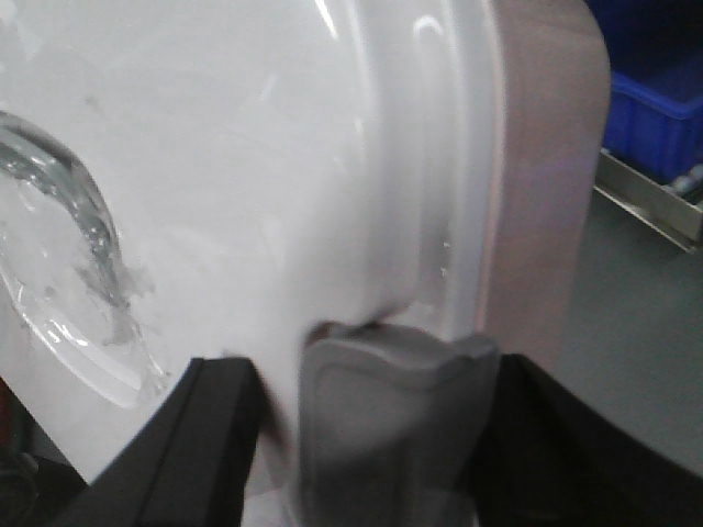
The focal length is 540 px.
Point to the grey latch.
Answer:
(390, 429)

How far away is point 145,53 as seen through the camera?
0.10 m

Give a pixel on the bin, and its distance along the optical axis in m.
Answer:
(220,165), 0.099 m

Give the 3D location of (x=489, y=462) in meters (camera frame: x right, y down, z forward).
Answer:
(0.023, 0.036, 0.089)

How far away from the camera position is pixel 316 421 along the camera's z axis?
0.09m

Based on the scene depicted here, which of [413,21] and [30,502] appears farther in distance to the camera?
[30,502]

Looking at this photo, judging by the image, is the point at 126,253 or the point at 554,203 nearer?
the point at 554,203

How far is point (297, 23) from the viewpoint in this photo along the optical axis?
0.08 metres

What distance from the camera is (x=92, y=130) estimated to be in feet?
0.41

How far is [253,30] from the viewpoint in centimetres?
8.5

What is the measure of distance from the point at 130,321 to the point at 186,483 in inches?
3.64

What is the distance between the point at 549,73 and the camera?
86mm

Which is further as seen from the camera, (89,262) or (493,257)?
(89,262)

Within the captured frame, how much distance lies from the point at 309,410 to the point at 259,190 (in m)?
0.04

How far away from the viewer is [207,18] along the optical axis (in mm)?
90

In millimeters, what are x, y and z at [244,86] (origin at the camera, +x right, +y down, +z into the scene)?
(-18, -27, 92)

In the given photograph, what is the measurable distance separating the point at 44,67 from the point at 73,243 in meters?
0.05

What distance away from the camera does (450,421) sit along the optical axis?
8.6 centimetres

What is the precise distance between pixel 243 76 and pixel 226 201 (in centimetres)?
2.4
